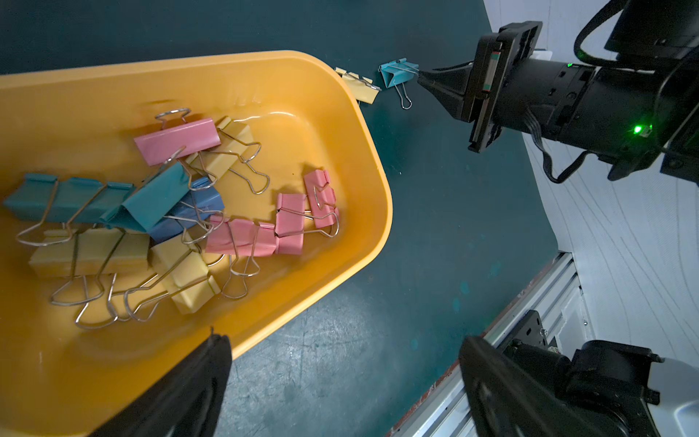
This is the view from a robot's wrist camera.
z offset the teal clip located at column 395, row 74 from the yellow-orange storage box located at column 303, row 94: 3.4 in
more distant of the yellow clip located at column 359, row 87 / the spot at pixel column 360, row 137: the yellow clip located at column 359, row 87
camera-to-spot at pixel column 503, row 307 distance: 14.8 in
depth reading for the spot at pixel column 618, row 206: 16.5 in
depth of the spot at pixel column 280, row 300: 6.8 in
